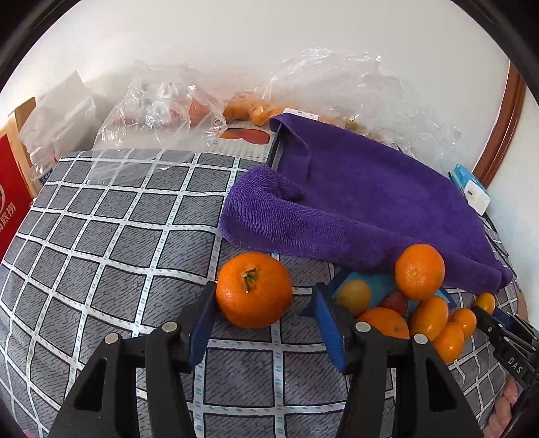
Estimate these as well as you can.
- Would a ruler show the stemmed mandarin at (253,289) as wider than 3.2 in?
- No
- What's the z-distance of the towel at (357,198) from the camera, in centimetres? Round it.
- 20 cm
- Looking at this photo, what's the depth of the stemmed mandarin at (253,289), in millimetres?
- 97 mm
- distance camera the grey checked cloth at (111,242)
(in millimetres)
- 126 mm
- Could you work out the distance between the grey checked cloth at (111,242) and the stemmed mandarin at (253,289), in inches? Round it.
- 5 in
